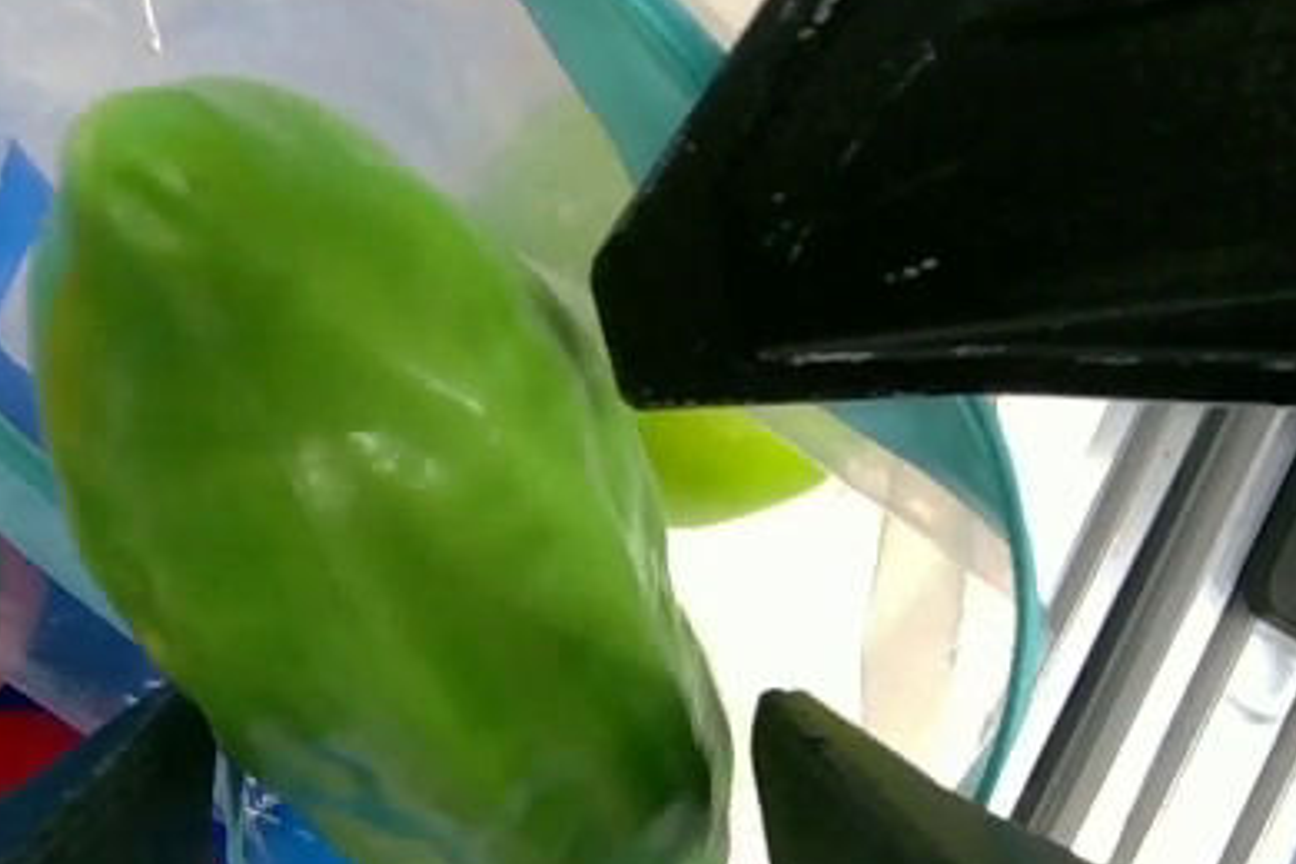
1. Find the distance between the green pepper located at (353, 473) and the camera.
4.0 in
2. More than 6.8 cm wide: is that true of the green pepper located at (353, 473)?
no
